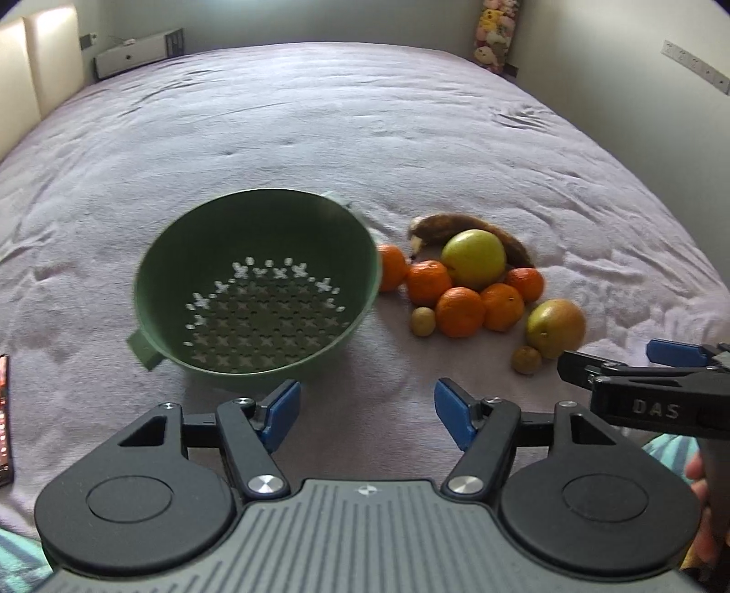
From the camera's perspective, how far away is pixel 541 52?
1598mm

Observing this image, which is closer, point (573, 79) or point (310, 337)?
point (310, 337)

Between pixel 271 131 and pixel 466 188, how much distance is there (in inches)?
14.32

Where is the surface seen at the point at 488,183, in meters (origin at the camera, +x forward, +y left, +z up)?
(0.486, -0.190, 0.190)

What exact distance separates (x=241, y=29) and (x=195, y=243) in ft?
7.17

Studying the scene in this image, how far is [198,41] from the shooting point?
1.49 meters

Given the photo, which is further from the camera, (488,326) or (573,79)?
(573,79)

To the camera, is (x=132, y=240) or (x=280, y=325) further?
(x=132, y=240)

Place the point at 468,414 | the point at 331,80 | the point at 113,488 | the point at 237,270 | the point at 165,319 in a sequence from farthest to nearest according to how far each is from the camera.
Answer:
the point at 331,80 > the point at 237,270 > the point at 165,319 > the point at 468,414 > the point at 113,488

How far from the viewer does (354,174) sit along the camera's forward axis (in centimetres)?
47.0

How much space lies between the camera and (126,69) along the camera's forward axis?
1.18 meters

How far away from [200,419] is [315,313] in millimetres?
230

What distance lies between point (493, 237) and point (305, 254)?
0.20 m

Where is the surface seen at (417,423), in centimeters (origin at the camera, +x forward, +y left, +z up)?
(26.1, -4.1, -9.5)

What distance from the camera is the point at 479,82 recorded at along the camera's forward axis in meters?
0.98

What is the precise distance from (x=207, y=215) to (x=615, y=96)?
206.2cm

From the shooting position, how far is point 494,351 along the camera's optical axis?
309 millimetres

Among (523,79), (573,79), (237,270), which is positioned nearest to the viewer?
(237,270)

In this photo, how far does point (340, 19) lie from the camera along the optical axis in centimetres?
163.0

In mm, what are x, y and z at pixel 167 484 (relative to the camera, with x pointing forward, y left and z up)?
(54, 41, -37)

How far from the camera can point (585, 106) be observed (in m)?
1.46

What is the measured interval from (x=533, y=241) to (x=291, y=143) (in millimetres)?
416

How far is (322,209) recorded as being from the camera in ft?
1.00
